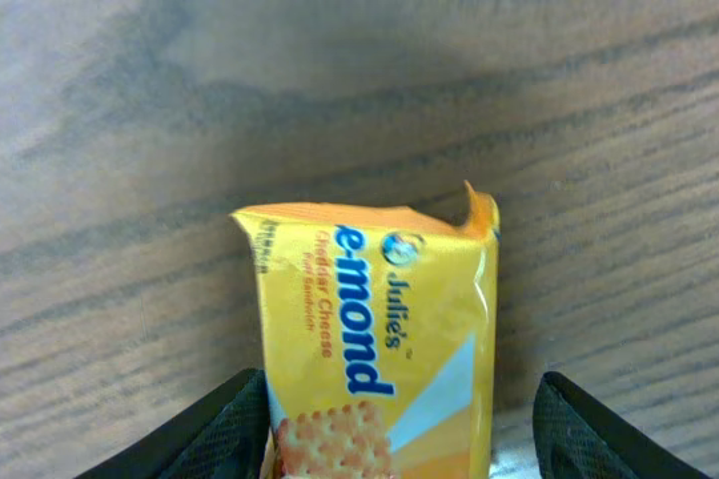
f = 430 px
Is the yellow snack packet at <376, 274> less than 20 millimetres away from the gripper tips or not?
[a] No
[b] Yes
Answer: a
